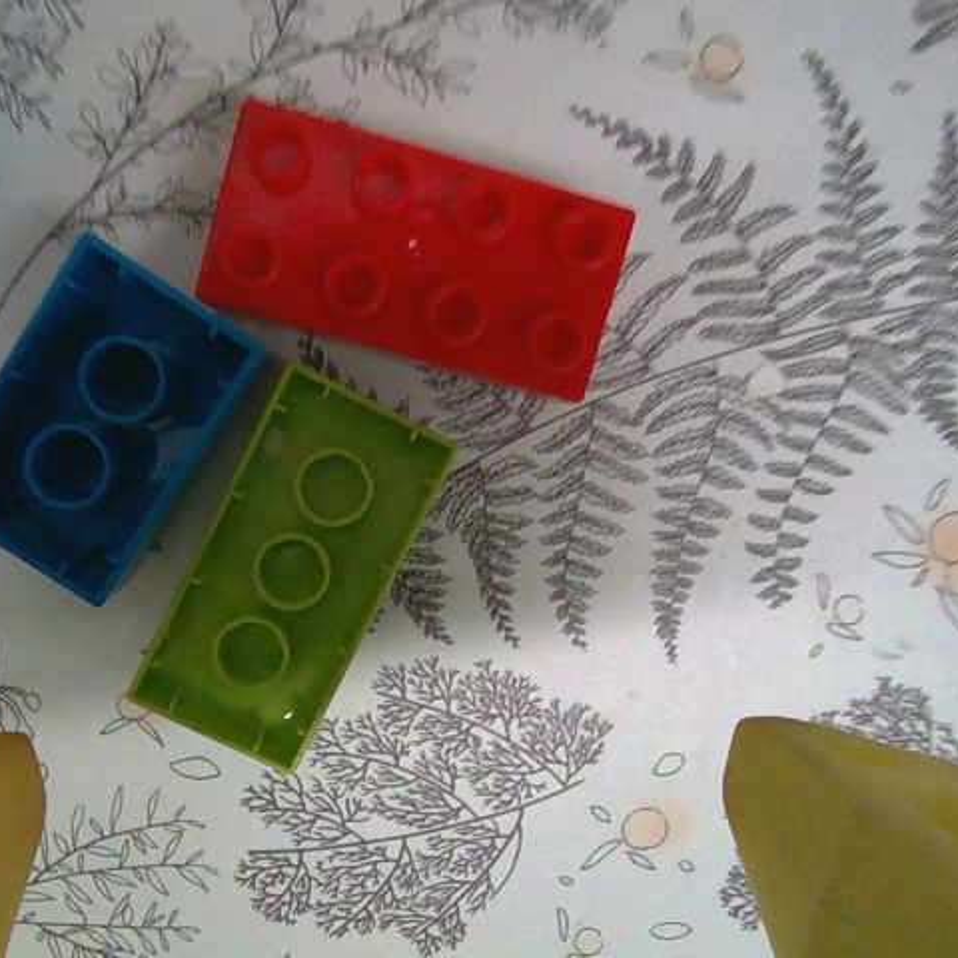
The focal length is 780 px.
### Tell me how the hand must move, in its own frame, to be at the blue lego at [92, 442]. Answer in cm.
Using the gripper's own axes, the move from the fingertips to the blue lego at [92, 442] is 4.6 centimetres left, 2.3 centimetres up and 4.5 centimetres forward.

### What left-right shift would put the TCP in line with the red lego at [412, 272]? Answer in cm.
0.5 centimetres right to line up with the red lego at [412, 272].

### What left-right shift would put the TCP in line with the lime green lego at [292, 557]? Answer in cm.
1.5 centimetres left to line up with the lime green lego at [292, 557].

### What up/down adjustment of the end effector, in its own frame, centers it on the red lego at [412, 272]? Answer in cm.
The TCP, moving up or down in the tool frame to center on the red lego at [412, 272], needs to go 4.8 centimetres up.

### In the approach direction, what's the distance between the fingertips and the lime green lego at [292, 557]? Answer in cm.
Approximately 4.4 centimetres.

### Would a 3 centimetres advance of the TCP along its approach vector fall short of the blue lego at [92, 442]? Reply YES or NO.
YES.

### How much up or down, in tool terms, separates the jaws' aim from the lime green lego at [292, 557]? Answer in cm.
You need 0.2 centimetres up.

